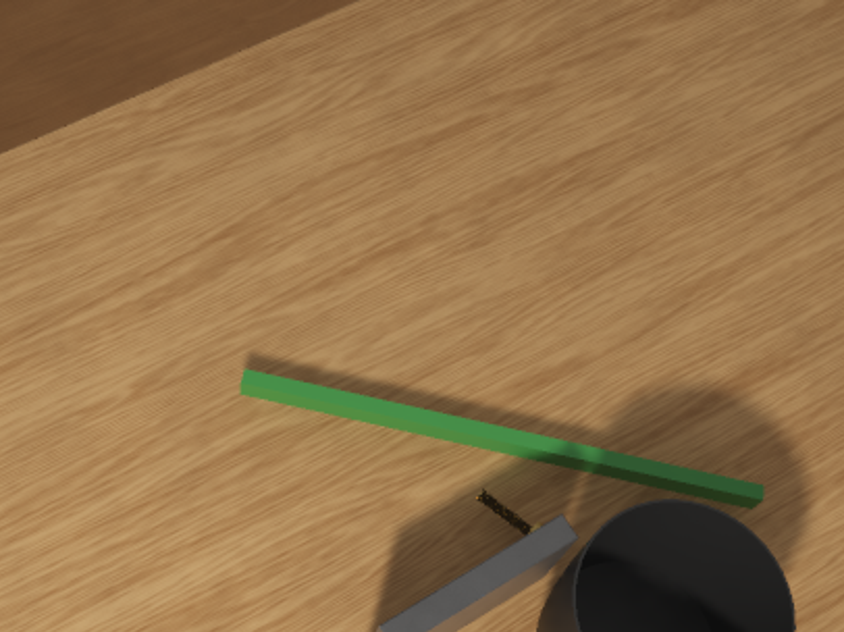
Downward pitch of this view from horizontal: 63°
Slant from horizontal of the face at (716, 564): 88°
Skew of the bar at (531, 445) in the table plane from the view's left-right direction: 10°
